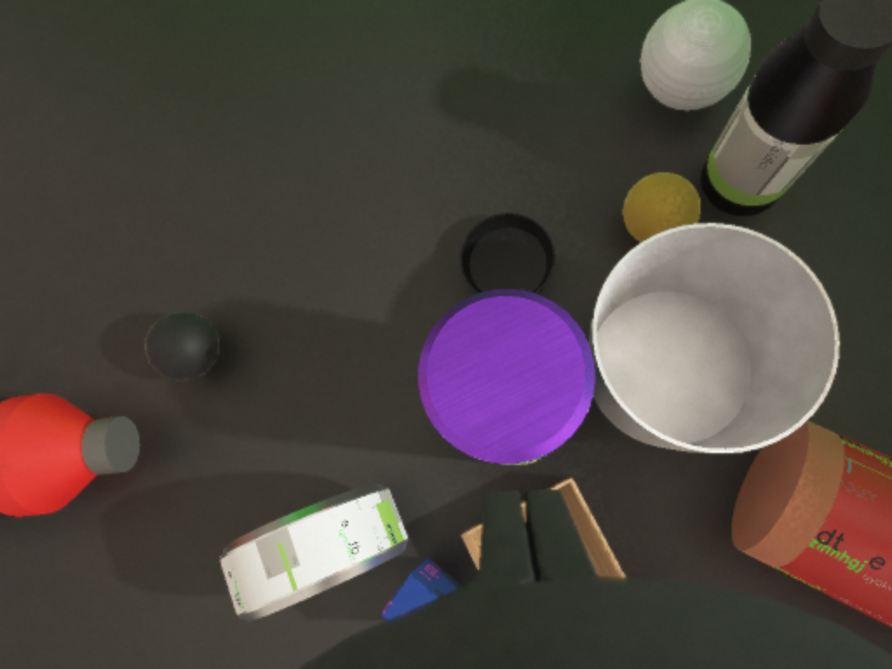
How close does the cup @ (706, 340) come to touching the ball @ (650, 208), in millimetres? 18
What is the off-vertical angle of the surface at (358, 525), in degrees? 42
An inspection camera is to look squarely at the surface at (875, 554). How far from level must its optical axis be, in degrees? 69
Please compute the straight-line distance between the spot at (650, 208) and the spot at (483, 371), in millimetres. 152
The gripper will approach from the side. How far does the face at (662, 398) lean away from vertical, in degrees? 90
